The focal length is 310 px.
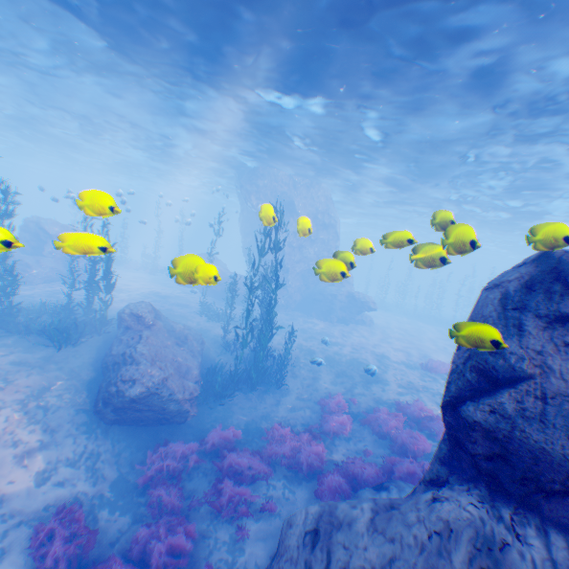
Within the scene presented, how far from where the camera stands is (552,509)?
4014mm

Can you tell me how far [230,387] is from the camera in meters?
14.3

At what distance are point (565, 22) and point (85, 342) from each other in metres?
19.5

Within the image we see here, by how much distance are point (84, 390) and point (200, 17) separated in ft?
44.5

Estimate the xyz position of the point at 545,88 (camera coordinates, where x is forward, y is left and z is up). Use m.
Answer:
(10.66, -8.98, 6.73)

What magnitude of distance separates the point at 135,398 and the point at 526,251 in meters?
59.9

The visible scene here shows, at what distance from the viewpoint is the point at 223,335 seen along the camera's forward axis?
18.1 meters

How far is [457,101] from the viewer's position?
486 inches

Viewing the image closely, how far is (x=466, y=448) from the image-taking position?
4708 millimetres

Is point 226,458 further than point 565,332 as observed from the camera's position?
Yes

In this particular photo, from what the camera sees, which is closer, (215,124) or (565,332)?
(565,332)

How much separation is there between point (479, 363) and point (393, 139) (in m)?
15.7

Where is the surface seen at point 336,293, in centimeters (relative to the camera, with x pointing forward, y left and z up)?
(2843, -483, -87)

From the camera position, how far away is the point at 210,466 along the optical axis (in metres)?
10.1

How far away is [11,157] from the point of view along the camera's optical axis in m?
54.6

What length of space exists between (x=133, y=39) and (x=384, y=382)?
19110 millimetres

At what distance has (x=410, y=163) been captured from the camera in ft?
66.3

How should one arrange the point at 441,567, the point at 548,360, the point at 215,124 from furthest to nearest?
the point at 215,124, the point at 548,360, the point at 441,567

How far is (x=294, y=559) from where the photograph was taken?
5327mm

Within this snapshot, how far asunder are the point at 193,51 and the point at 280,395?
1526 centimetres

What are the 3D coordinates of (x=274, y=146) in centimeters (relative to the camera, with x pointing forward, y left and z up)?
(2186, 72, 984)

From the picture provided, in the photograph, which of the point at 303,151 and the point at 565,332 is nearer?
the point at 565,332

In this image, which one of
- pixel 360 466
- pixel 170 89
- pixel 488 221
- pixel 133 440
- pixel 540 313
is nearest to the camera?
pixel 540 313
